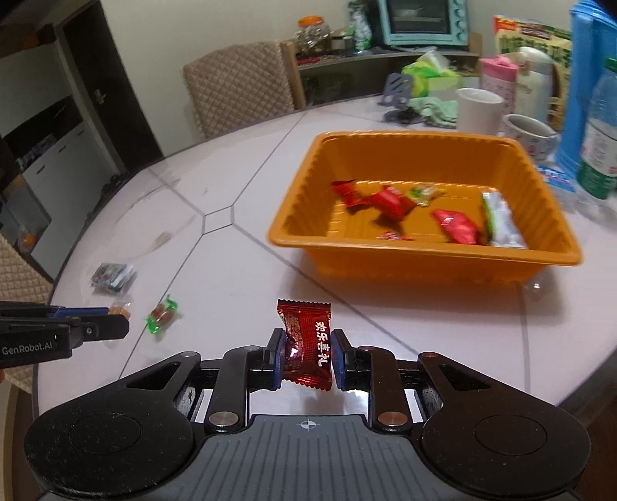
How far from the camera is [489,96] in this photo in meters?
0.365

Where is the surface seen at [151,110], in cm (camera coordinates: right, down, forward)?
(-81.3, -80.8, 117.0)

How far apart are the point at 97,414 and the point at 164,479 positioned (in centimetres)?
2.7

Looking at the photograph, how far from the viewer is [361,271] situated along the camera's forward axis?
0.878ft

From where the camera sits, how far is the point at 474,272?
224mm

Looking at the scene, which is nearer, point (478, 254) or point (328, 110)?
point (478, 254)

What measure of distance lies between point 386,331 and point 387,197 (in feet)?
0.463

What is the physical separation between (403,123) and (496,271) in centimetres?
40.0

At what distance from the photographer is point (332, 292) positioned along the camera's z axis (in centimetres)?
27.2

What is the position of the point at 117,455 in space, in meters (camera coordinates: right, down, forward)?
(-0.037, 0.037, 0.038)

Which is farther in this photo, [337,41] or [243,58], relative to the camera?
[243,58]

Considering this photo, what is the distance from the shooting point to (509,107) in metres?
0.382

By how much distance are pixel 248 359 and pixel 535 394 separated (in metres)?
0.227

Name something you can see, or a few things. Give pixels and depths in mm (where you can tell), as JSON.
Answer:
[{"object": "blue box", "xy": [590, 85]}, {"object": "dark snack packet", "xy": [113, 275], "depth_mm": 327}, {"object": "dark red candy", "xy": [308, 347], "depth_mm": 137}, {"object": "white mug", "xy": [477, 109], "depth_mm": 352}, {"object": "padded chair", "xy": [238, 93], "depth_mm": 1040}, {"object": "orange tray", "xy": [404, 258]}]

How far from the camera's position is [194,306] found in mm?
293

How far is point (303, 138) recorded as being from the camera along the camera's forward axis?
51.6cm

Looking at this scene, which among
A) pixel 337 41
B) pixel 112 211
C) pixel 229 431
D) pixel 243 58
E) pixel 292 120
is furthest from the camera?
pixel 243 58

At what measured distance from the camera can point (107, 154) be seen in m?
2.417
